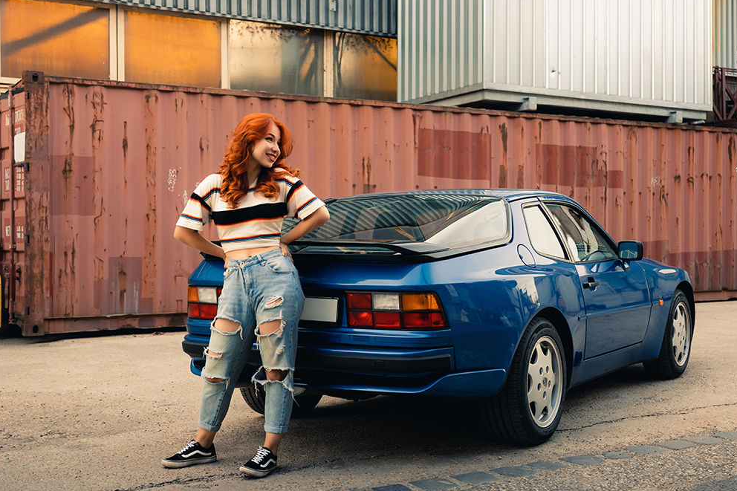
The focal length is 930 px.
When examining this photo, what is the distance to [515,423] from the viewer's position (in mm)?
4603

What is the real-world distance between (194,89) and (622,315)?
5.89m

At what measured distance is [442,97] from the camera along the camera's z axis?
1360cm

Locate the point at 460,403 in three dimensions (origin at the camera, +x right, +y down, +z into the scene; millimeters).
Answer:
(519, 894, 5211)

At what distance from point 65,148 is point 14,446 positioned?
508cm

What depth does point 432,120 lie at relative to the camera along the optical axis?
11.3 meters

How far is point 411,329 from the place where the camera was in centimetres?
427

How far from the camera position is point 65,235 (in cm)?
946

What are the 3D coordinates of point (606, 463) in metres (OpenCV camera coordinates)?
(1.14, 1.05, 4.39)

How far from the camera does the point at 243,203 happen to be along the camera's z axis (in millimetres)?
4314

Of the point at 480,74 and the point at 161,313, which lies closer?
the point at 161,313

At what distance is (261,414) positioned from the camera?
5.59 m

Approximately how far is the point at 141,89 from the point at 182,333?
2580mm

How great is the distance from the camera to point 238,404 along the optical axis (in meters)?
5.99

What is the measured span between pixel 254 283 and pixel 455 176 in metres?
7.41

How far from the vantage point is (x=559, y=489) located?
13.0 feet

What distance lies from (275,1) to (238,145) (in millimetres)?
10986

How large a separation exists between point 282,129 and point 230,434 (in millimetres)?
1800

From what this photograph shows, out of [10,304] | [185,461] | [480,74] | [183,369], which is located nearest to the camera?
[185,461]

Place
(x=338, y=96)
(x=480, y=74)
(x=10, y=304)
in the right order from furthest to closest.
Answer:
1. (x=338, y=96)
2. (x=480, y=74)
3. (x=10, y=304)

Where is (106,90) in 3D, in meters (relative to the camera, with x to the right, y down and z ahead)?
(-2.66, -1.57, 9.58)

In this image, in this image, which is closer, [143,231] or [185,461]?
[185,461]

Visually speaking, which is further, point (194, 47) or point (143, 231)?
point (194, 47)
